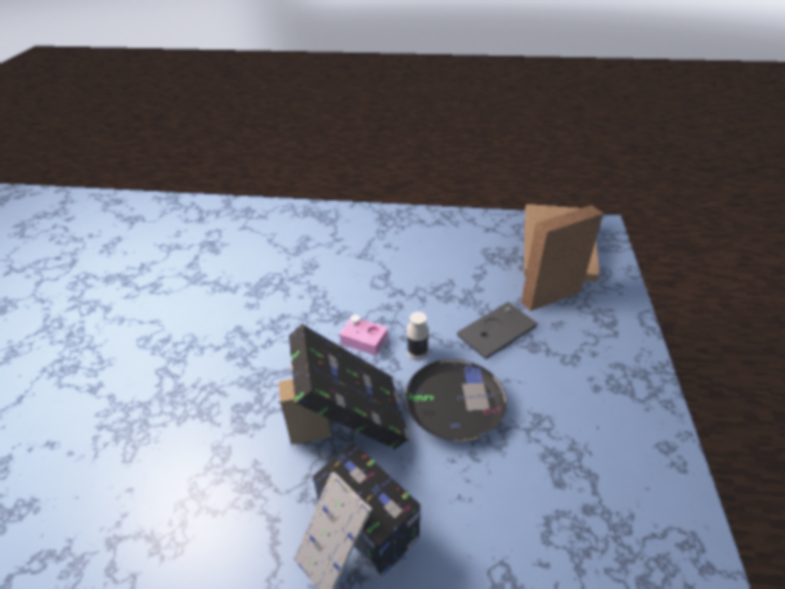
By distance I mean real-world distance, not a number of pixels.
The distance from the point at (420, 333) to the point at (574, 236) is 14.2 inches.
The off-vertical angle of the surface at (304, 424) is 0°.
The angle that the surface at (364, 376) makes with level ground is 50°.
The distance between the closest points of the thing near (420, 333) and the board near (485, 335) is 2.8 inches.
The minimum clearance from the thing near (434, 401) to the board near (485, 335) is 1.6 inches.
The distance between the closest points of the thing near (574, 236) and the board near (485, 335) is 0.9 inches.
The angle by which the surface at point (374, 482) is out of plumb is 90°.
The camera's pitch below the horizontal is 41°.
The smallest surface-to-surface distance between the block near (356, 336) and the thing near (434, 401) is 3.9 inches.
